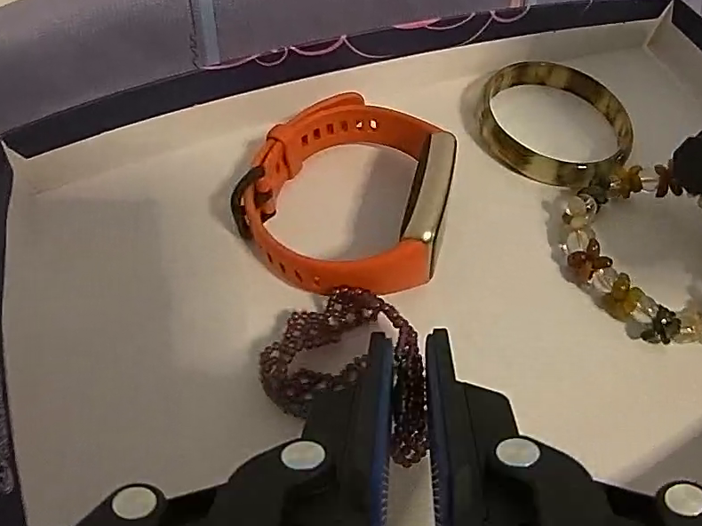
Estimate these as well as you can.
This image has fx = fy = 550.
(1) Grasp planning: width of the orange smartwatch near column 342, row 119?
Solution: About 5.9 cm
